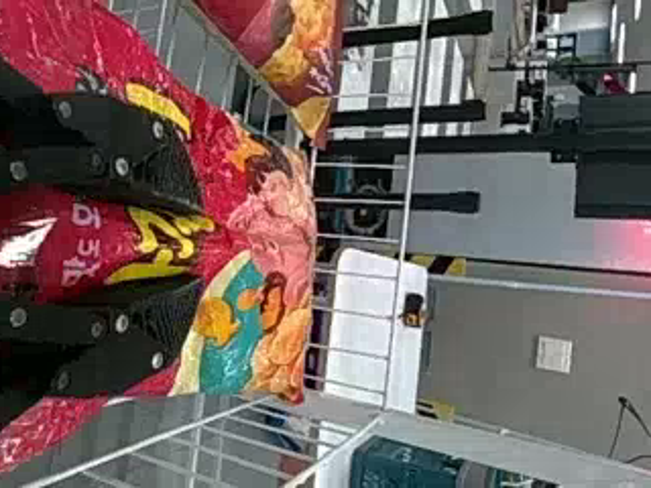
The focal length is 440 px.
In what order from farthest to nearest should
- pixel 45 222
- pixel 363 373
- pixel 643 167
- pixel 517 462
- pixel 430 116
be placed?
pixel 430 116
pixel 643 167
pixel 363 373
pixel 517 462
pixel 45 222

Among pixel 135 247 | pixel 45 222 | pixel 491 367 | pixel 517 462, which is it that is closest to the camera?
pixel 45 222

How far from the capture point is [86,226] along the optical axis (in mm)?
142

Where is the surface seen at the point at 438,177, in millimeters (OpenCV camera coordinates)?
(506, -295, 1947)

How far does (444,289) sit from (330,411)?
1688 mm

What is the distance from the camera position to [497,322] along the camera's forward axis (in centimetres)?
177.4

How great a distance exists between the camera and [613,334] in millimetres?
1570

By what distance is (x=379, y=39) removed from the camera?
166.4cm

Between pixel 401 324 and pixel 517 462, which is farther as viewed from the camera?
pixel 401 324

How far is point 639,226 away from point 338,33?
175.3 cm

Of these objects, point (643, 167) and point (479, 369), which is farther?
point (479, 369)

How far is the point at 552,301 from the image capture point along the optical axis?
1.684 meters

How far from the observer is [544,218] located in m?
1.734

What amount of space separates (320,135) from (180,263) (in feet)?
0.581

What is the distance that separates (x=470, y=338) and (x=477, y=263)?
324 millimetres

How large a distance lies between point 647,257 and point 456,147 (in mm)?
974

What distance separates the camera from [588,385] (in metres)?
1.585

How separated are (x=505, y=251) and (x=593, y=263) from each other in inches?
12.82

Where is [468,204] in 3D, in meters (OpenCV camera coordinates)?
(0.467, -0.129, 1.408)

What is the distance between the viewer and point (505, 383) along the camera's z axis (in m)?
1.726

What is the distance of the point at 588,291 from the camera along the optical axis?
1485mm

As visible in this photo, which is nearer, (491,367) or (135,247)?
(135,247)

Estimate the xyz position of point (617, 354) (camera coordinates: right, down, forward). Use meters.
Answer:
(1.073, 0.408, 1.554)
